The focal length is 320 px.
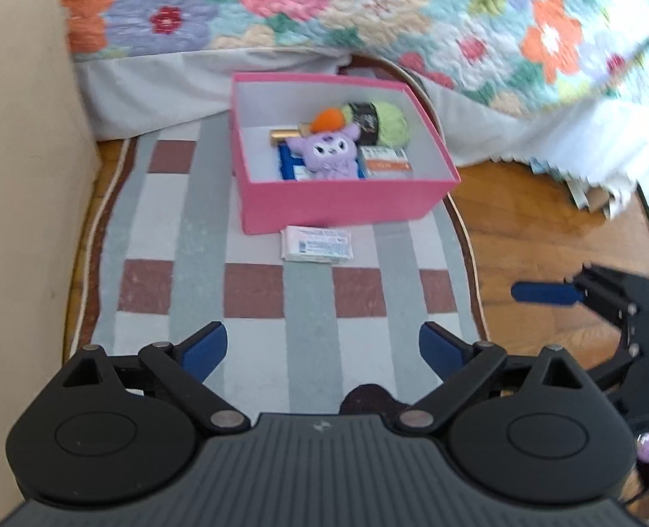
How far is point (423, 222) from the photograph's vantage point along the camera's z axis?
19.89 inches

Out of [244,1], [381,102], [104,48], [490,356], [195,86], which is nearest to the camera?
[490,356]

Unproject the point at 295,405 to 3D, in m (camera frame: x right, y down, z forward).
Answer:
(-0.032, 0.161, 0.338)

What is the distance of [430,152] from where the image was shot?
0.455 m

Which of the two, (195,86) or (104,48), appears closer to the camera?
(104,48)

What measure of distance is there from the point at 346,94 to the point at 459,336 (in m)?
0.413

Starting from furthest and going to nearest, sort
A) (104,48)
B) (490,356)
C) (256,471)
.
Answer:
(104,48), (490,356), (256,471)

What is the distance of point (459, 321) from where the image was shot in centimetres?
44.6

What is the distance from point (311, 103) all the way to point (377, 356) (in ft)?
1.285

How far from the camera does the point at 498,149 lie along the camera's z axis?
1.790 ft

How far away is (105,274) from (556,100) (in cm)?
75.1

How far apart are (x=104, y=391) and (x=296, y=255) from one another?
33.9cm

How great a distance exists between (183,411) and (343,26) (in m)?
0.514

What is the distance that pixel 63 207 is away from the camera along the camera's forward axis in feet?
0.937

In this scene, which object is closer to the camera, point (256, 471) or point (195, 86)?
point (256, 471)

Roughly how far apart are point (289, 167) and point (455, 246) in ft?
0.970

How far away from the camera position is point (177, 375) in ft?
0.248

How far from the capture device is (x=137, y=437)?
5.0 centimetres

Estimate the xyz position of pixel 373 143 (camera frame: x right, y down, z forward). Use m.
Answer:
(0.080, -0.193, 0.490)

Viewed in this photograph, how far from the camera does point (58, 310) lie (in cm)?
27.3

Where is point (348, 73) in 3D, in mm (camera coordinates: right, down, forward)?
(47, -361, 536)

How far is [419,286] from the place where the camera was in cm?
45.1
